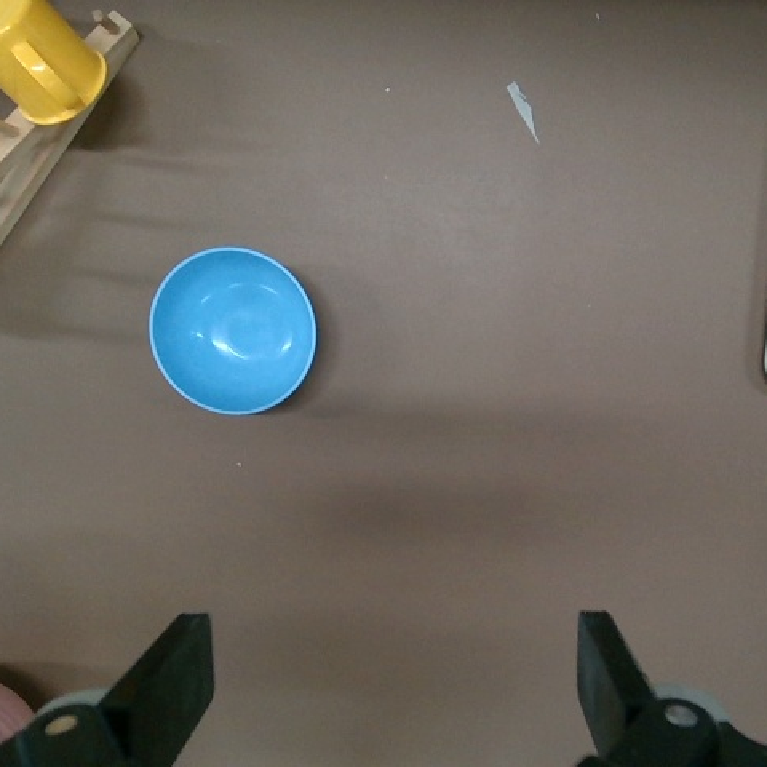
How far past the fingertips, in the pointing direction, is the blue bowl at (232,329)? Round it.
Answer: 38 cm
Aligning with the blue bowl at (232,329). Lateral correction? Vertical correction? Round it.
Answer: 17 cm left / 8 cm up
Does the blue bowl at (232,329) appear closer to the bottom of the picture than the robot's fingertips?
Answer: no
